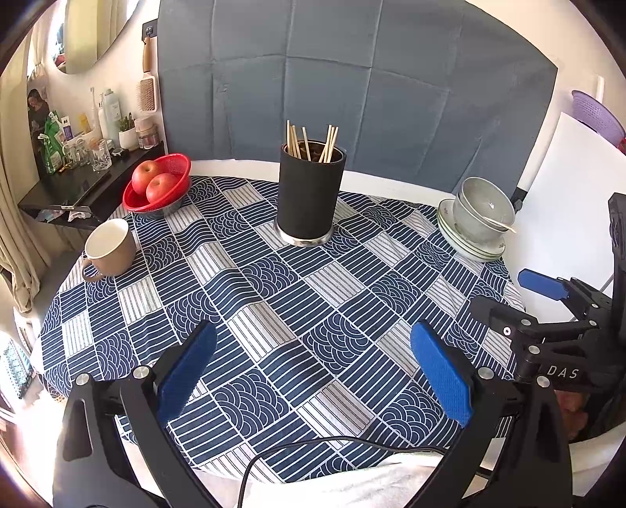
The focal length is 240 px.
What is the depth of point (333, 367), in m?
0.296
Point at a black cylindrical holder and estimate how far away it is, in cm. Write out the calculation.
Pixel: (309, 195)
Edges: (278, 189), (336, 200)
Apparent span = √((336 - 278)² + (200 - 189)²) = 59 px
True span ≈ 9.9 cm
Depth = focal length × true span / apparent span = 240 × 9.9 / 59 = 40.3 cm
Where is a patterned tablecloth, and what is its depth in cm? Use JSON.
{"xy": [274, 297], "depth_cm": 36.1}
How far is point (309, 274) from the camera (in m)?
0.399
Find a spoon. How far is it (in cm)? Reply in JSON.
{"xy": [497, 223], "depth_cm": 40.3}
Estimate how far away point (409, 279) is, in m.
0.415
